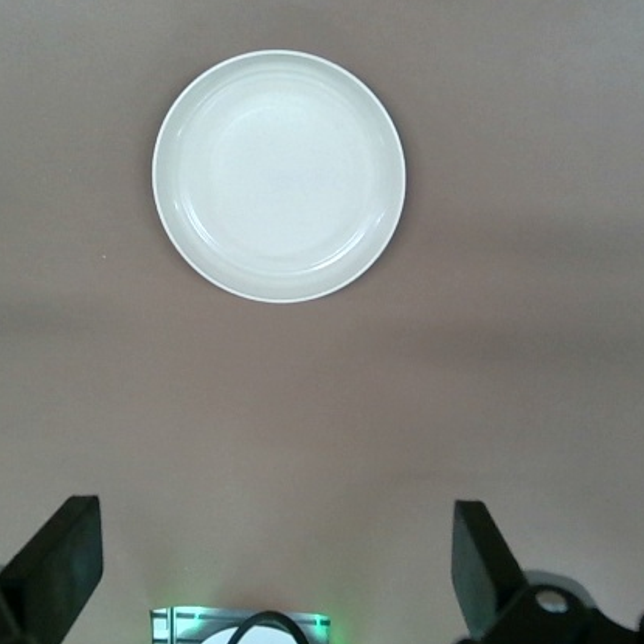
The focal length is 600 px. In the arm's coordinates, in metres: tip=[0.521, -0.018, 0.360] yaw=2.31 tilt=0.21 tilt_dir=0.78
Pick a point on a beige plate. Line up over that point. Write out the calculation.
Beige plate: pixel (278, 176)
Where the gripper would land: (299, 231)
Offset right in the image ≈ -0.016 m
Offset up in the image ≈ 0.046 m
Image right, in the arm's axes = (cos(yaw), sin(yaw)) = (cos(2.31), sin(2.31)) = (-0.674, 0.739)
Image up, in the arm's axes = (-sin(yaw), cos(yaw)) = (-0.739, -0.674)
Move = offset right × image right + offset up × image up = -0.016 × (-0.674, 0.739) + 0.046 × (-0.739, -0.674) = (-0.023, -0.043) m
Goal = tip + move = (0.521, -0.018) + (-0.023, -0.043) = (0.498, -0.061) m
Length of the move = √((-0.023)² + (-0.043)²) = 0.049 m
Lined up before moving (within 0.02 m)? 0.049 ≥ 0.02, so no
